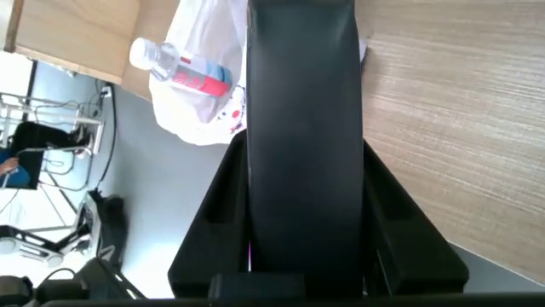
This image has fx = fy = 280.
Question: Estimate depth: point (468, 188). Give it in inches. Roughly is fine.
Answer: 11 in.

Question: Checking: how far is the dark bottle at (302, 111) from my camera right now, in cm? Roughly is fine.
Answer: 8 cm.

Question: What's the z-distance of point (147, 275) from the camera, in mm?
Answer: 1868 mm.

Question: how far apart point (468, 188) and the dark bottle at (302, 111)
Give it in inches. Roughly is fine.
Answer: 11 in.

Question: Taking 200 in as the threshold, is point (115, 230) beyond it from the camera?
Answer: No.

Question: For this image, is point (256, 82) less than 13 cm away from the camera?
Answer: Yes.

